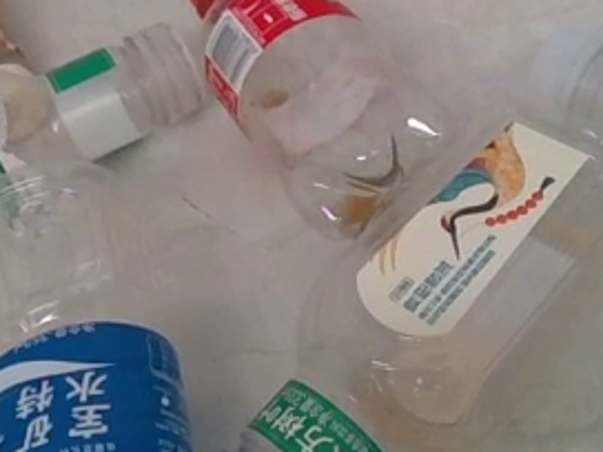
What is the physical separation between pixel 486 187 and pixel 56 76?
18.5 cm

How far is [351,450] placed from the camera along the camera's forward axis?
0.756ft

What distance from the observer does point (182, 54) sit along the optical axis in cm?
34.5

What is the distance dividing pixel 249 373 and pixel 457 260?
0.312 feet

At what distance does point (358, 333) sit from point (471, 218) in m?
0.046

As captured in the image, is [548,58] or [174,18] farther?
[174,18]

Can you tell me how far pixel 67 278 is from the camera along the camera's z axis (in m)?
0.282

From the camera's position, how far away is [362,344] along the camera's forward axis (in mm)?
239

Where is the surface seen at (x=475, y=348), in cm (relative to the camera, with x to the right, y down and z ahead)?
(4.5, 3.2, 23.3)

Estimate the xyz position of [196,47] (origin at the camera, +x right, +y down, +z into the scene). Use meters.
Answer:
(-0.050, -0.084, 0.407)

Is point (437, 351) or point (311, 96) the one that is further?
point (311, 96)

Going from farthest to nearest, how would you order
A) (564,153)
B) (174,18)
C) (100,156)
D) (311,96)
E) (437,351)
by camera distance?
(174,18) → (100,156) → (311,96) → (564,153) → (437,351)

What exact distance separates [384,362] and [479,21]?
0.200 m

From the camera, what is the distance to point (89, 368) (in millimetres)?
246

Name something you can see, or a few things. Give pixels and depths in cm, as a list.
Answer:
- blue-labelled bottle (78, 435): 23.2 cm

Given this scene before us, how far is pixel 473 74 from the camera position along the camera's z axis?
364 millimetres

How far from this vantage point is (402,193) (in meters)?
0.274

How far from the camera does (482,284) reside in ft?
0.780
